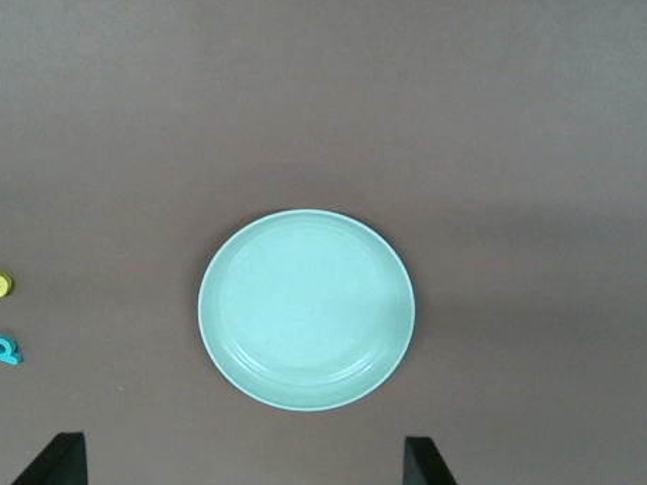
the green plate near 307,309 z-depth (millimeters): 516
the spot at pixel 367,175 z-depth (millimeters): 489
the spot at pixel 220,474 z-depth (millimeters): 566
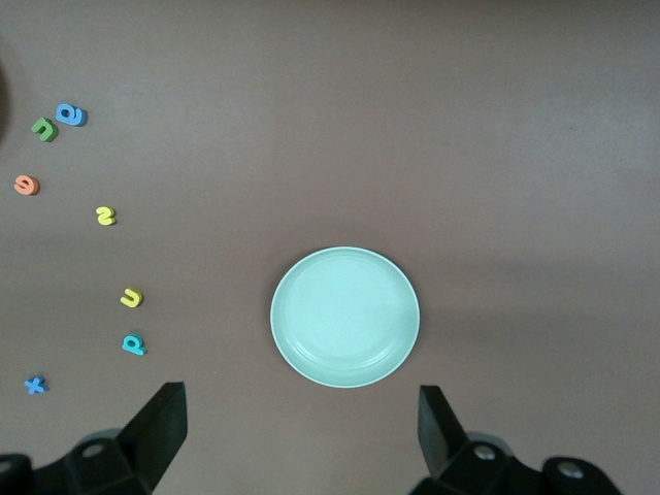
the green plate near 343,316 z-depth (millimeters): 550
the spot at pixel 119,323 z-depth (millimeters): 569
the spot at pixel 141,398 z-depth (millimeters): 590
